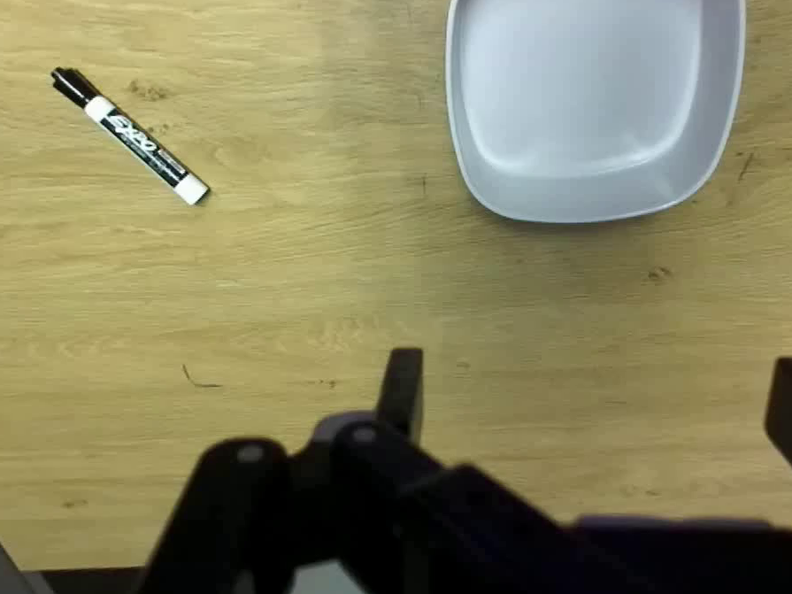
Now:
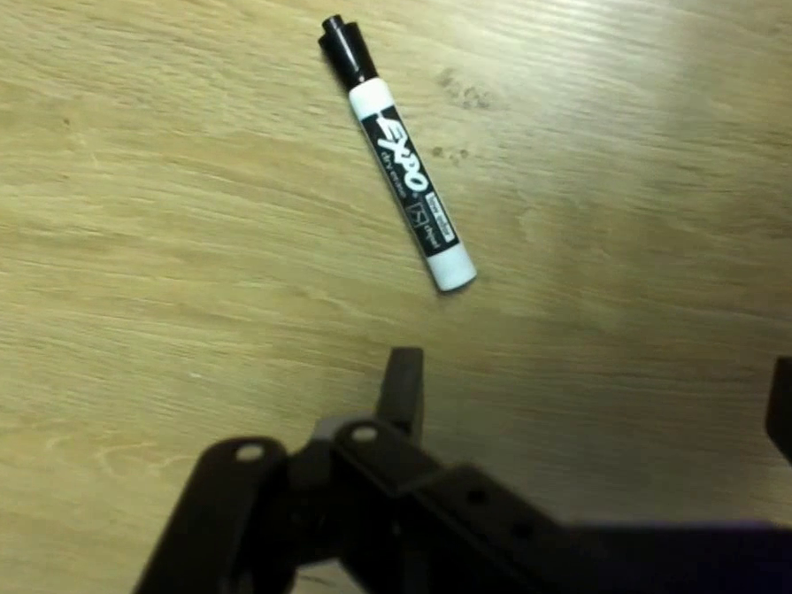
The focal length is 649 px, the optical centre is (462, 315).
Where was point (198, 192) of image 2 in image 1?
[36, 189]
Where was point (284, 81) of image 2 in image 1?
[48, 113]
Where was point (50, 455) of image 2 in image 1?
[36, 356]
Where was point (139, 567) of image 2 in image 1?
[114, 404]
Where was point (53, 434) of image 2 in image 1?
[31, 344]
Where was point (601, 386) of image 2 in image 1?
[309, 236]
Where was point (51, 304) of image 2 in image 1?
out of view
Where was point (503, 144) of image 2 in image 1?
[184, 115]
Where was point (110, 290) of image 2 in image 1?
[18, 257]
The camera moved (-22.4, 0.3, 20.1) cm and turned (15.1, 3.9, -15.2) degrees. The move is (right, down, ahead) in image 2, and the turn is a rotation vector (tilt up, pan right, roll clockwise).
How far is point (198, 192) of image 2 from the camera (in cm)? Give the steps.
Match in image 1: (36, 189)
Lens distortion: small
Without the rotation = (36, 189) rotated by (-15.1, -3.9, 15.2) degrees = (15, 244)
Parallax in x = 15 − 198 = -183 px
Pixels from centre = 15 − 462 = -447 px
Depth = (focal length × move right − pixels from centre × move ahead) ÷ parallax = (649 × (-22.4) − (-447) × 20.1) ÷ (-183) = (-14537.6 − (-8984.7)) ÷ (-183) = -5552.9 ÷ (-183) = 30.3 cm
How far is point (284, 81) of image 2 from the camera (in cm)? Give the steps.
Match in image 1: (48, 113)
Lens distortion: small
Without the rotation = (48, 113) rotated by (-15.1, -3.9, 15.2) degrees = (59, 181)
Parallax in x = 59 − 284 = -225 px
Pixels from centre = 59 − 462 = -403 px
Depth = (focal length × move right − pixels from centre × move ahead) ÷ parallax = (649 × (-22.4) − (-403) × 20.1) ÷ (-225) = (-14537.6 − (-8100.3)) ÷ (-225) = -6437.3 ÷ (-225) = 28.6 cm
